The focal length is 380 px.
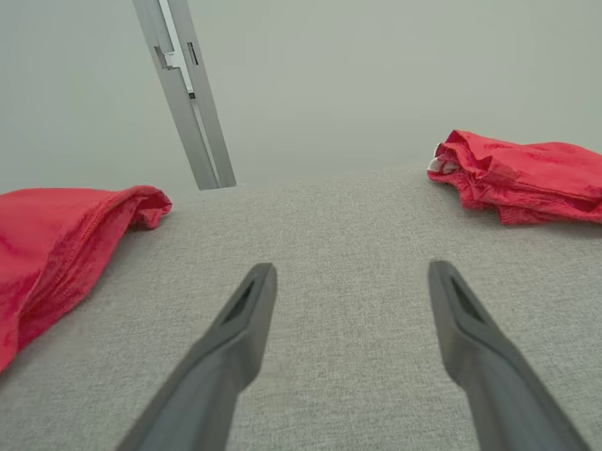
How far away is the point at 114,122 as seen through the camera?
28.82 inches

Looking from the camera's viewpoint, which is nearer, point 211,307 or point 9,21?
point 211,307

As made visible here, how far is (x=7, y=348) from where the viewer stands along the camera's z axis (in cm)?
23.9

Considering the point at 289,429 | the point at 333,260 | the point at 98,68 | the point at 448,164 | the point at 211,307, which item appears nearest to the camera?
the point at 289,429

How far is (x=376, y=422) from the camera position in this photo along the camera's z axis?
0.592ft

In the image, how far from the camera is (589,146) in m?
0.73

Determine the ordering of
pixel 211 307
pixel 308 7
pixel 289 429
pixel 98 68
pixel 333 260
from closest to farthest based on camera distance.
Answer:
pixel 289 429
pixel 211 307
pixel 333 260
pixel 308 7
pixel 98 68

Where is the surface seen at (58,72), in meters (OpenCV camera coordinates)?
(-0.410, -0.260, 0.688)

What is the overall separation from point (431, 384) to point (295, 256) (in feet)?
0.47

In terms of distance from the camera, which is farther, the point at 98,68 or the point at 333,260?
the point at 98,68

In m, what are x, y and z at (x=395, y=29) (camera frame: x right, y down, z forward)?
(0.158, -0.328, 0.639)

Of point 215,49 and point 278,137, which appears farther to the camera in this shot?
point 278,137

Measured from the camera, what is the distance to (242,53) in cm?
66.8

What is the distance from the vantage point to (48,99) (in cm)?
71.3

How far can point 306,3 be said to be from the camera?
0.62 m

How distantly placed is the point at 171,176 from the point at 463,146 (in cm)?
60.2

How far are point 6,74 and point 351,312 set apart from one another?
766 millimetres

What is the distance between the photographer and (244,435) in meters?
0.19

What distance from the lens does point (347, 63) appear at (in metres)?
0.67

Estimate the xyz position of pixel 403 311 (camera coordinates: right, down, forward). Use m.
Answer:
(0.065, 0.055, 0.236)

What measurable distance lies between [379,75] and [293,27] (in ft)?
0.54

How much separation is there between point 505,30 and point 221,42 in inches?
19.02

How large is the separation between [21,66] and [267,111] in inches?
16.41
